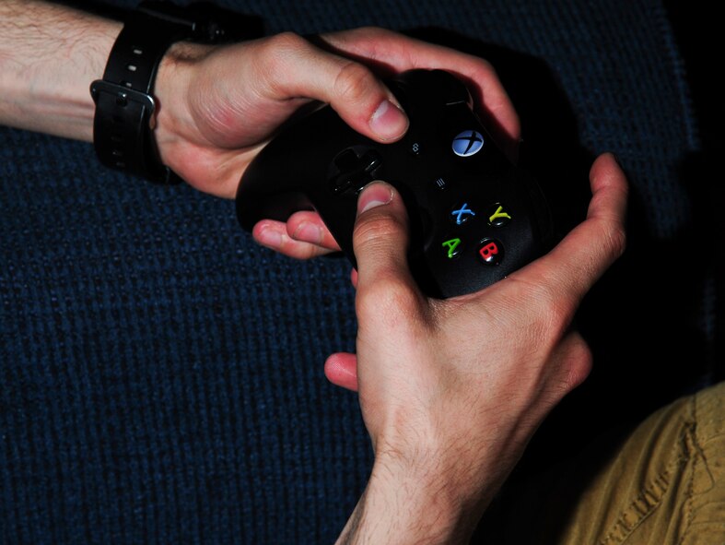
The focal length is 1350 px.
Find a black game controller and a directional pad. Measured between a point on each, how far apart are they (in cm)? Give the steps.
Black game controller: at (426, 174), depth ≈ 59.8 cm
Directional pad: at (354, 169), depth ≈ 60.3 cm
Gap across the image ≈ 3.2 cm
Depth gap = 60.3 - 59.8 = 0.5 cm
Straight-line distance = √(gap across the image² + depth gap²) = √(3.2² + 0.5²) = 3.2 cm
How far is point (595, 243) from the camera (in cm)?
57.5
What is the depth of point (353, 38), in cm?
68.2
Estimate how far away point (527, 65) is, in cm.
74.7
